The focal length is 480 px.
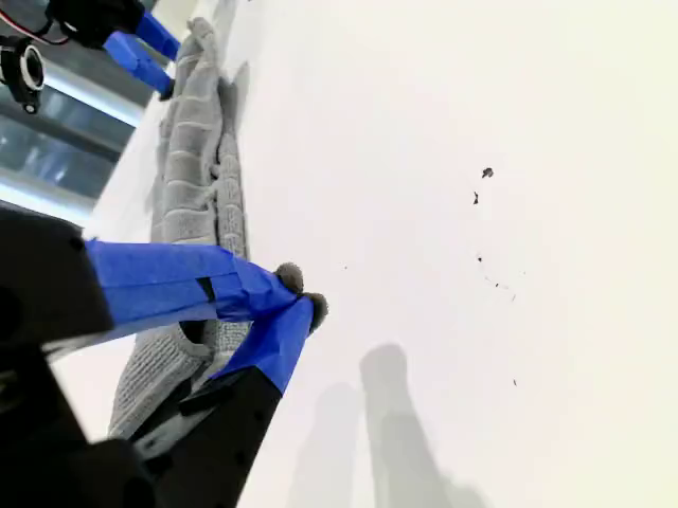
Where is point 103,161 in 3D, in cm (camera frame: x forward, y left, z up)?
(196.1, 97.7, 37.7)

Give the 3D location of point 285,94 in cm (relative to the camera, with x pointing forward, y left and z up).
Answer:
(29.4, 3.5, 9.7)

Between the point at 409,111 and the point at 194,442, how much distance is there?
15.1 cm

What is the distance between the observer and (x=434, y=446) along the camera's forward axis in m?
0.133

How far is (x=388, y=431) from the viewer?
148 mm

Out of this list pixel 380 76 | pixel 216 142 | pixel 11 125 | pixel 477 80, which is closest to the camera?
pixel 477 80

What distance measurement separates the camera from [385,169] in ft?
0.628

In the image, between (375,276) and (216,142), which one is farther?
(216,142)

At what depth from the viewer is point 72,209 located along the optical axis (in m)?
1.811

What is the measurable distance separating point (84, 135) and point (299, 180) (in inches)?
78.88

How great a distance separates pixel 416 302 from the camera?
0.156m

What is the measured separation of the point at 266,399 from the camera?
100mm

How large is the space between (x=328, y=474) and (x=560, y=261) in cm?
10.2

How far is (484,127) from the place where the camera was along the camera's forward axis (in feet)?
0.517

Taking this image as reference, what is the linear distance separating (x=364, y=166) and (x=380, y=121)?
2.1cm

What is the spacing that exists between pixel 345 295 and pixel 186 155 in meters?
0.185

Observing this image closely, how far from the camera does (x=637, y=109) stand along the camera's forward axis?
4.72 inches

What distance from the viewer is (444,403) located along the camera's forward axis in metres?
0.136

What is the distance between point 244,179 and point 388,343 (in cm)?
18.1

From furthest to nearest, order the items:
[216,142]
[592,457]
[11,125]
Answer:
[11,125] → [216,142] → [592,457]

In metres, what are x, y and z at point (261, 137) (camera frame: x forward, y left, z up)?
(0.305, 0.052, 0.074)

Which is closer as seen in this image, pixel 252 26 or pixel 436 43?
pixel 436 43

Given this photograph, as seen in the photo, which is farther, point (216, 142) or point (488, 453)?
point (216, 142)
